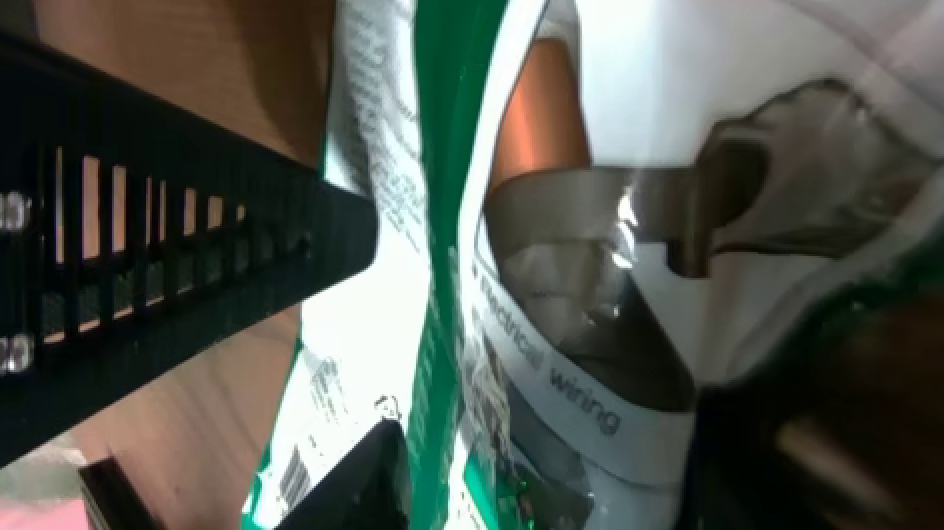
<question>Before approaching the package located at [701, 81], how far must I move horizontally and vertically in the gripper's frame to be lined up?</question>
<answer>right by 2 cm, up by 5 cm</answer>
